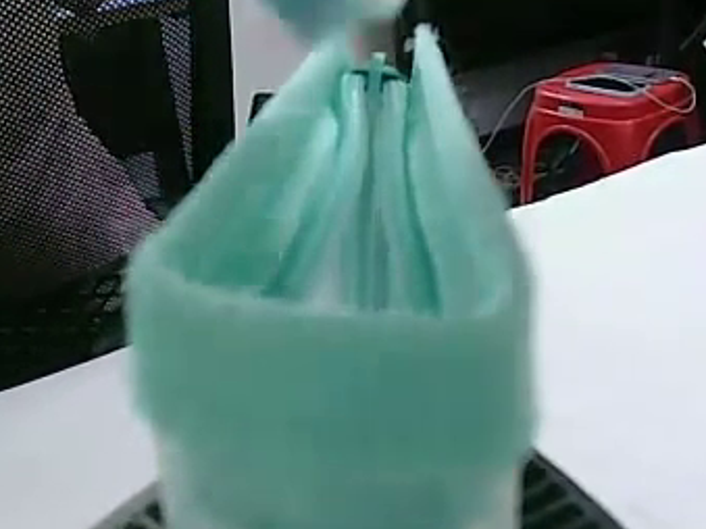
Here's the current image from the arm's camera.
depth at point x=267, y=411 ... 0.11 m
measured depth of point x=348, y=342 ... 0.11 m
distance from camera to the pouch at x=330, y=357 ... 0.11 m
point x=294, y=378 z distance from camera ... 0.11 m
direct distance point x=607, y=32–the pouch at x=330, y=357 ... 2.72 m
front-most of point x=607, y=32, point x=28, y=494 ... point x=28, y=494
